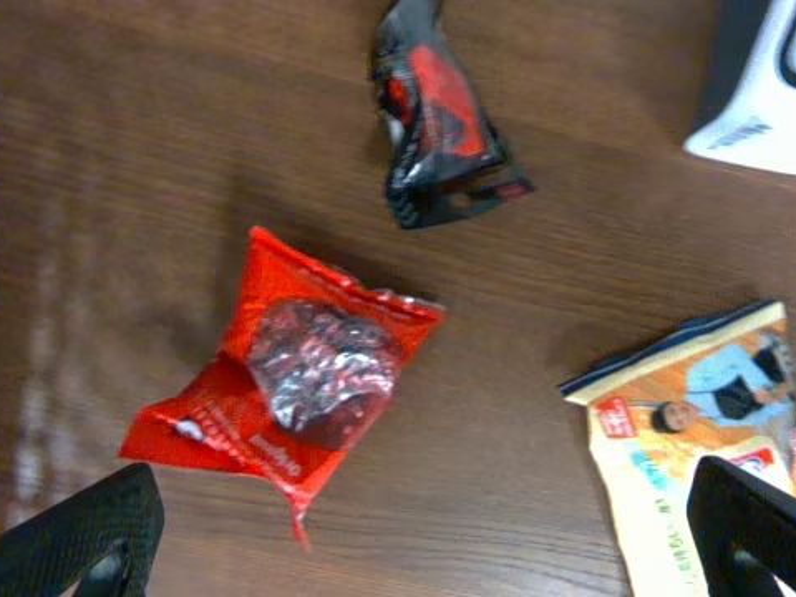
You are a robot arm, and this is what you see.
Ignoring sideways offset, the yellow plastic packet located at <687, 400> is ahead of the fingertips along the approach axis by 182 millimetres.
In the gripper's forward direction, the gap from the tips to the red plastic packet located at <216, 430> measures 138 millimetres.
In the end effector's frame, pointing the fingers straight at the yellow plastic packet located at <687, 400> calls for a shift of 149 millimetres to the right and 116 millimetres down.
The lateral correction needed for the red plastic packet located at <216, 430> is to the left.
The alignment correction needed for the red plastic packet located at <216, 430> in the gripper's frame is 104 millimetres to the left and 102 millimetres down.
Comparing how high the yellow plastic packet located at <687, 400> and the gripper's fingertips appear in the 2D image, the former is higher.
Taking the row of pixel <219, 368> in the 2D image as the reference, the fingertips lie below it.
